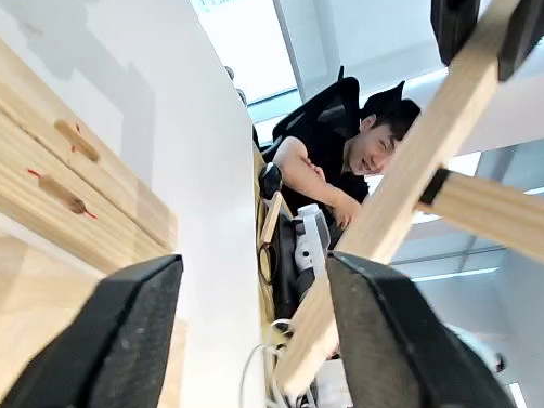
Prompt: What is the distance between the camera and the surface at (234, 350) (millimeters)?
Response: 368 millimeters

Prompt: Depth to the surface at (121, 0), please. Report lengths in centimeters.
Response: 32.8 centimeters

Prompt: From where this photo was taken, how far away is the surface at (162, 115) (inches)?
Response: 13.6 inches

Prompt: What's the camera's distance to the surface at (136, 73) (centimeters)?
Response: 32.0 centimeters

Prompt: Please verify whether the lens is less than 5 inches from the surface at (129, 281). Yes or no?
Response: Yes

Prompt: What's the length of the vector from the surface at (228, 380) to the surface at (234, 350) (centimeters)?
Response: 3.7 centimeters

